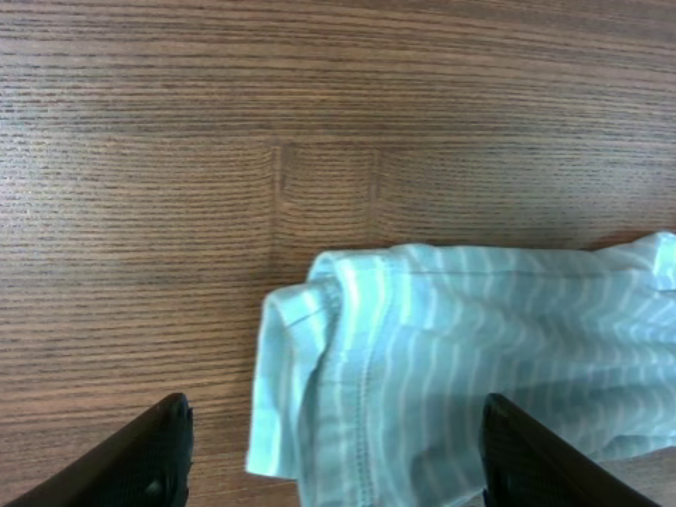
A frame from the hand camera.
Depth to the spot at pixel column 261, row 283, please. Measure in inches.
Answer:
Seen from the camera, the spot at pixel column 261, row 283 lies at a depth of 6.7 inches.
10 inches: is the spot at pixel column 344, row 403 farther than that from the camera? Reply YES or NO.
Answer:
NO
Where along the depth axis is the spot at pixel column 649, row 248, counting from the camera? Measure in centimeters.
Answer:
The z-distance from the camera to the spot at pixel column 649, row 248 is 20.4 centimeters.
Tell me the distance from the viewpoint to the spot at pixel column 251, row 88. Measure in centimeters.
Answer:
Looking through the camera, the spot at pixel column 251, row 88 is about 15.9 centimeters away.
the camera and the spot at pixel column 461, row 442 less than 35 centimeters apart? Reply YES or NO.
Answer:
YES
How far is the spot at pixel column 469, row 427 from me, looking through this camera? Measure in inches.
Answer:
Relative to the camera, the spot at pixel column 469, row 427 sits at a depth of 7.7 inches.
